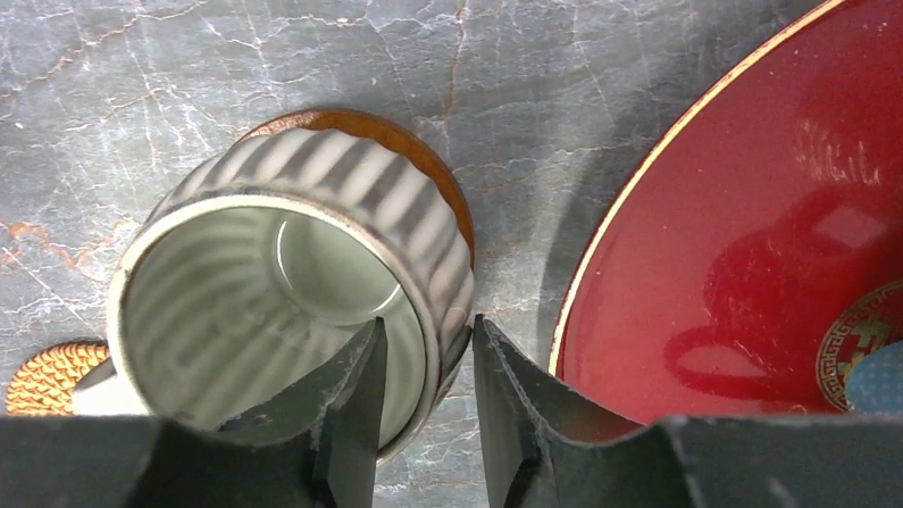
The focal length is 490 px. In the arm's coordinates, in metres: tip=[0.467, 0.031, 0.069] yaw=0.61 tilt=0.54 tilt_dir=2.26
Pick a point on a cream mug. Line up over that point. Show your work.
Cream mug: pixel (301, 241)
Going straight down, the gripper lands at: (429, 329)
Gap right in the image ≈ -0.050 m
Gap up in the image ≈ 0.016 m
Image right, in the arm's axes = (cos(yaw), sin(yaw)) = (cos(0.61), sin(0.61)) = (0.820, 0.573)
Image up, in the arm's axes = (-sin(yaw), cos(yaw)) = (-0.573, 0.820)
Move = gap right · image right + gap up · image up = -0.050 · (0.820, 0.573) + 0.016 · (-0.573, 0.820) = (-0.050, -0.016) m
Target = tip + move = (0.467, 0.031) + (-0.050, -0.016) = (0.417, 0.015) m
Distance to move = √((-0.050)² + (-0.016)²) = 0.052 m
Lined up before the move (within 0.02 m)? 0.052 ≥ 0.02, so no
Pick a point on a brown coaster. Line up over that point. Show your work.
Brown coaster: pixel (44, 381)
Going straight down, the gripper lands at: (429, 329)
Gap right in the image ≈ -0.187 m
Gap up in the image ≈ -0.060 m
Image right, in the arm's axes = (cos(yaw), sin(yaw)) = (cos(0.61), sin(0.61)) = (0.820, 0.573)
Image up, in the arm's axes = (-sin(yaw), cos(yaw)) = (-0.573, 0.820)
Move = gap right · image right + gap up · image up = -0.187 · (0.820, 0.573) + (-0.060) · (-0.573, 0.820) = (-0.119, -0.156) m
Target = tip + move = (0.467, 0.031) + (-0.119, -0.156) = (0.348, -0.125) m
Distance to move = √((-0.119)² + (-0.156)²) = 0.196 m
Lined up before the move (within 0.02 m)? 0.196 ≥ 0.02, so no
